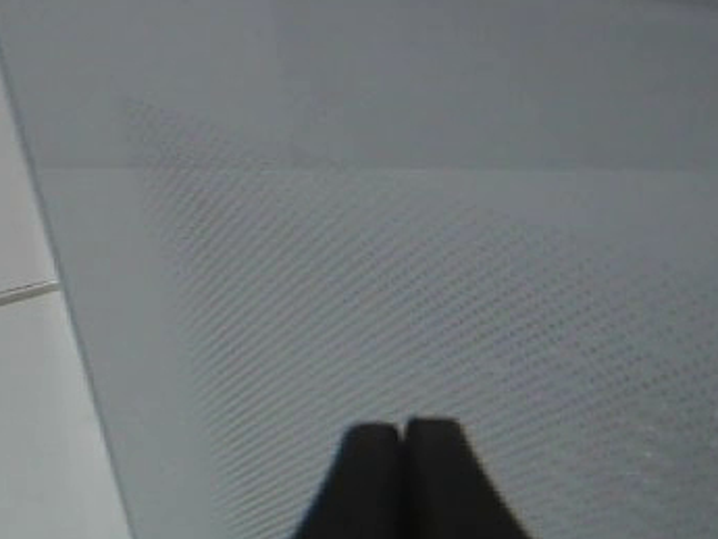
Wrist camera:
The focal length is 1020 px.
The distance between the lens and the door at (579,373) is 7.2 inches.
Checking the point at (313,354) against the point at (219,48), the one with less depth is the point at (219,48).
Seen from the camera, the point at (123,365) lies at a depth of 11.8 inches.
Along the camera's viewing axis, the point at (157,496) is 12.8 inches out.
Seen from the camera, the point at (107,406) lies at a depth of 12.5 inches.
